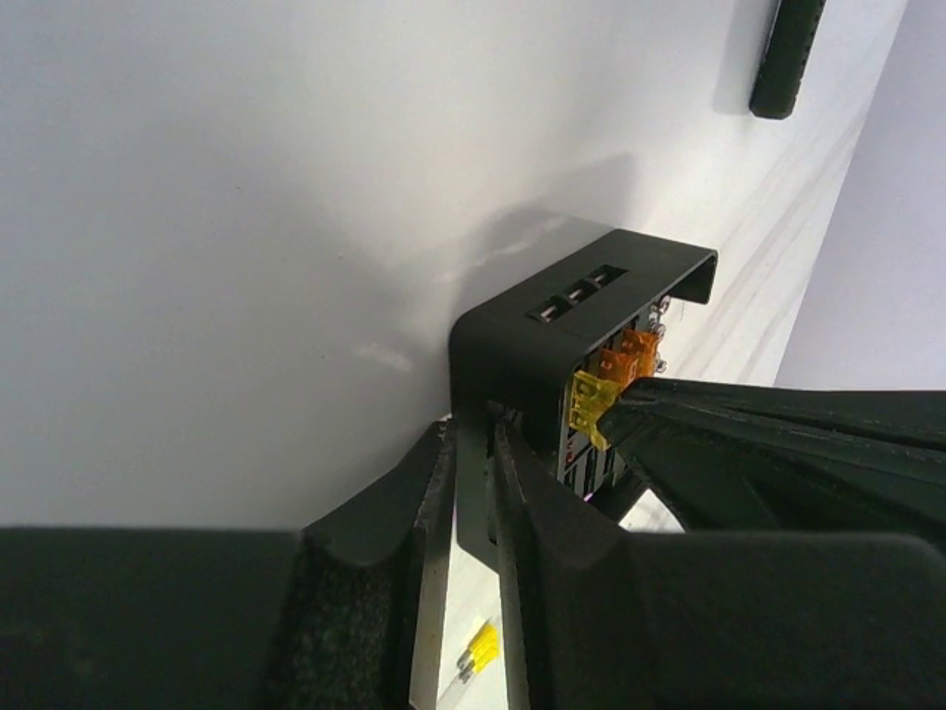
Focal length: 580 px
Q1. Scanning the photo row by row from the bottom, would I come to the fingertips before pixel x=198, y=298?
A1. yes

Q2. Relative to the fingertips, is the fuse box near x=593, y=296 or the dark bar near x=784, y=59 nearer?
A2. the fuse box

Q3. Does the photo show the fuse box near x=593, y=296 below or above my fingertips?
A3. above

